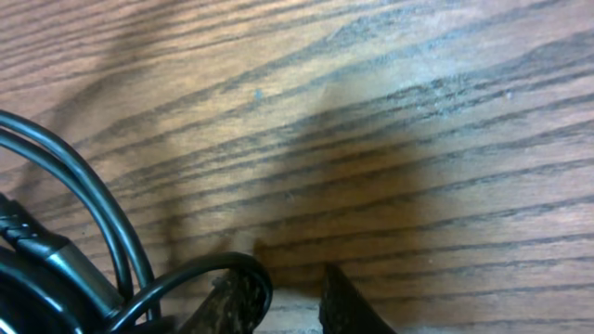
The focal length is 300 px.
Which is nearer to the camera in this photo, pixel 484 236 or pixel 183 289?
pixel 484 236

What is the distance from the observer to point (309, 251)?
0.101 meters

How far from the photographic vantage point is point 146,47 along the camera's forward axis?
113 millimetres

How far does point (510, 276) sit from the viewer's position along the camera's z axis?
8.7 centimetres

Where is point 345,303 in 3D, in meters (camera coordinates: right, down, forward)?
(0.011, 0.030, 0.066)

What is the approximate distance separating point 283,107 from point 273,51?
0.019 meters

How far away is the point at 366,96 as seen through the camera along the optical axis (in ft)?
0.310

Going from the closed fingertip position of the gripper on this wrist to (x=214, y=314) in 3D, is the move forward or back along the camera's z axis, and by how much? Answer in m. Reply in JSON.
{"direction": "back", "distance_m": 0.034}

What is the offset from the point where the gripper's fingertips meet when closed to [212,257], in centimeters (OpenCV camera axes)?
(-2.7, -0.4, 0.5)

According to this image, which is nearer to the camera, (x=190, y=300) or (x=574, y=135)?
(x=574, y=135)

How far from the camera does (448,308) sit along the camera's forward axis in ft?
0.299

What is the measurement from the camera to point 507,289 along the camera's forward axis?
87mm

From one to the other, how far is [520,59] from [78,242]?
6.73 inches

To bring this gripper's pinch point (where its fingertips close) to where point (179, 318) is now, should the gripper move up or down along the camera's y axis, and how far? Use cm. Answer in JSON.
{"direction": "down", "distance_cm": 2.2}

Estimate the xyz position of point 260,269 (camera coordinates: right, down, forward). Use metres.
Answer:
(-0.011, 0.033, 0.096)

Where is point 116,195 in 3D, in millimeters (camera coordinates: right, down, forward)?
(-71, 12, 119)

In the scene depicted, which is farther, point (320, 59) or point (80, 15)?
point (80, 15)

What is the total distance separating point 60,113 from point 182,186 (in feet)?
0.211

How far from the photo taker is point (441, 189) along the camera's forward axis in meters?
0.090

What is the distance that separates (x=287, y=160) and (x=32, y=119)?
11.5 centimetres

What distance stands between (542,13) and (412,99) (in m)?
0.040

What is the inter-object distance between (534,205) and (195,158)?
0.355 ft

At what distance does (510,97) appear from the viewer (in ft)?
0.279

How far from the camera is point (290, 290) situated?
0.338 ft

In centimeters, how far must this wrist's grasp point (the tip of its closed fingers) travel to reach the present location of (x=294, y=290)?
1.1
